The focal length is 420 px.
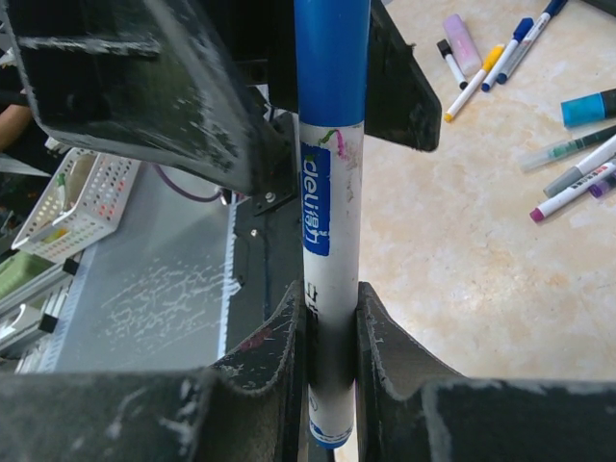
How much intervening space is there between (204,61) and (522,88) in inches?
17.11

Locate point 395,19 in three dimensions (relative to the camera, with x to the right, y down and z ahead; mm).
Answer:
(139, -336, 650)

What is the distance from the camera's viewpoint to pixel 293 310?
113 millimetres

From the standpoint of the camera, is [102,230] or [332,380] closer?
[332,380]

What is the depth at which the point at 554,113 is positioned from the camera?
375 mm

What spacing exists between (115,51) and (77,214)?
2.456ft

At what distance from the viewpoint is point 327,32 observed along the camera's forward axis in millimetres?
77

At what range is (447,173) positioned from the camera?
41.5cm

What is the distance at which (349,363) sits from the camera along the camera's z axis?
0.396ft

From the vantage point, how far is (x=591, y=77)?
372 millimetres

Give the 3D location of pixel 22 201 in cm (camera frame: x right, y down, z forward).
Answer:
(-206.2, -21.3, 320.9)

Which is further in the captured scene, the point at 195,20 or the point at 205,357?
the point at 205,357

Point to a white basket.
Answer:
[74, 202]

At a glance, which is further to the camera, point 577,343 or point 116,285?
point 116,285

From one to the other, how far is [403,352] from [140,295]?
0.610 meters

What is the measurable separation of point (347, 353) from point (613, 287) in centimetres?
25.1

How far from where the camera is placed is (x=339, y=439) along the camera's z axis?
13.3 cm

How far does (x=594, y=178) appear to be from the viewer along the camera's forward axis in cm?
30.7

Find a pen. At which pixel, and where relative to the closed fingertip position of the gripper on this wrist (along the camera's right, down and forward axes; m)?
(332, 221), offset (-0.005, -0.024, -0.051)
